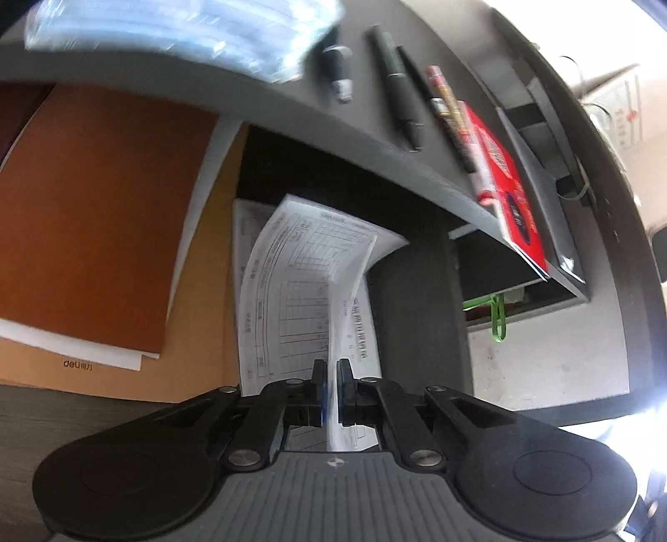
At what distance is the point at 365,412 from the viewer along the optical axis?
0.322 ft

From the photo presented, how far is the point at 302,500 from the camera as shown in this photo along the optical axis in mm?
49

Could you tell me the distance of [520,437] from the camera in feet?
0.202

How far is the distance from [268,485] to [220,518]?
0.042ft

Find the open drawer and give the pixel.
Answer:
(217, 259)

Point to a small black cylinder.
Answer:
[337, 70]

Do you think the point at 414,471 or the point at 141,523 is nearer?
the point at 141,523

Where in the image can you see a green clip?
(498,319)

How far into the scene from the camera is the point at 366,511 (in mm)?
46

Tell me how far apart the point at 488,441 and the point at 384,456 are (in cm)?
2.6

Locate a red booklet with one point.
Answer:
(500,166)

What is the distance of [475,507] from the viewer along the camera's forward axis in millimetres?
45

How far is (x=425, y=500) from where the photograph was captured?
0.159ft

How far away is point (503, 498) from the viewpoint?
0.148ft

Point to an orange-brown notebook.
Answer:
(96, 208)

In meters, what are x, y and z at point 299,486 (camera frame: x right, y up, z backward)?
(-0.008, -0.038, -0.053)

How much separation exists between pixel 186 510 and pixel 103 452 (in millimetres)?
30

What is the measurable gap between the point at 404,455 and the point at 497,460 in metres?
0.022

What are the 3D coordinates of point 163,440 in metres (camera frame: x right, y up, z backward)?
(-0.043, -0.036, -0.061)

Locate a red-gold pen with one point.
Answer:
[449,96]

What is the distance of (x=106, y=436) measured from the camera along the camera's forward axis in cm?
5.7
